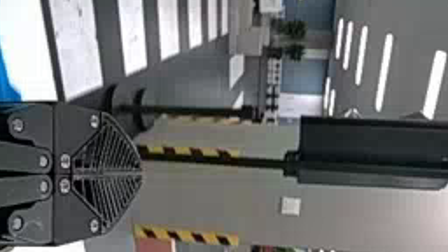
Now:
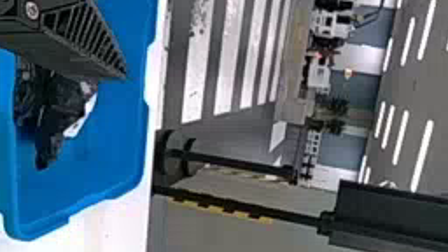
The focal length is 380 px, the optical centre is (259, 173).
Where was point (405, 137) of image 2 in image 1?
[365, 55]
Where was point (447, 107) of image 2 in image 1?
[406, 18]
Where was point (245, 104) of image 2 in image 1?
[195, 41]
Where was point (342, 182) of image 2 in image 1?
[303, 119]
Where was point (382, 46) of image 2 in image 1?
out of view
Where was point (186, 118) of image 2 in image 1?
[130, 68]
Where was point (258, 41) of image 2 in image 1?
out of view
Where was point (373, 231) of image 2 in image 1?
[340, 166]
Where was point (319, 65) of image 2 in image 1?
out of view
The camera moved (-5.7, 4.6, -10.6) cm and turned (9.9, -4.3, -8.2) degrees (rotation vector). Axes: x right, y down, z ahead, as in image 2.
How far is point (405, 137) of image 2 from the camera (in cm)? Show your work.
Same point in image 1: (365, 55)
Lens distortion: small
Corrected for the turn = (365, 55) rotated by (-9.9, 4.3, 8.2) degrees = (403, 140)
Shift in y = 140 − 137 = 3 px, too small to triangulate
Estimated depth ≈ 790.6 cm
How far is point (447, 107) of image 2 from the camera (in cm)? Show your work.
Same point in image 1: (406, 18)
Lens distortion: small
Corrected for the turn = (406, 18) rotated by (-9.9, 4.3, 8.2) degrees = (448, 110)
Shift in y = 110 − 107 = 3 px, too small to triangulate
Estimated depth ≈ 569.1 cm
